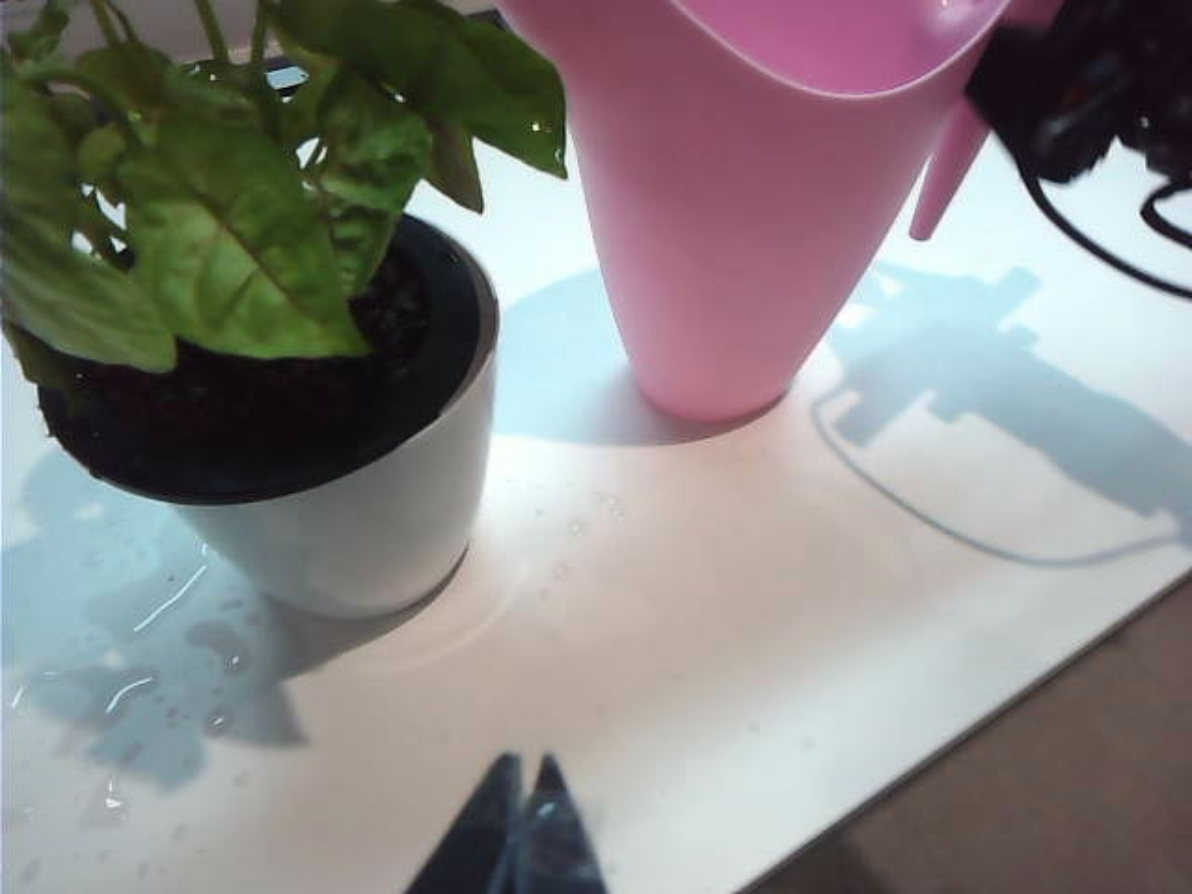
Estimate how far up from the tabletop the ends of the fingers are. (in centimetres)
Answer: 22.4
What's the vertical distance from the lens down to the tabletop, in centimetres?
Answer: 32.2
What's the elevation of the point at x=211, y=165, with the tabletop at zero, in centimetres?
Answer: 22.4
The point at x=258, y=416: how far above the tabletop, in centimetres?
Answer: 12.7
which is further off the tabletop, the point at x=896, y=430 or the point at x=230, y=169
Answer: point at x=230, y=169
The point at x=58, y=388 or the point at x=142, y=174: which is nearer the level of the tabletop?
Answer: point at x=58, y=388
